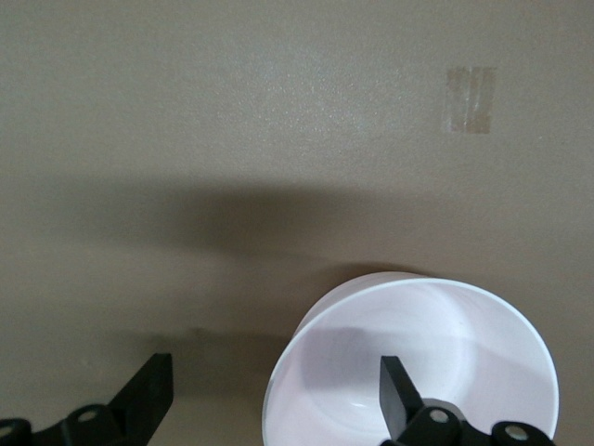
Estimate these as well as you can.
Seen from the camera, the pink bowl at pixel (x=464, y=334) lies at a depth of 7 in.
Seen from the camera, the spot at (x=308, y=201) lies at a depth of 7 in.
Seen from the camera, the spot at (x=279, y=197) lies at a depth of 7 in.
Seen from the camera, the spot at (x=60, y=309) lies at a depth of 7 in.
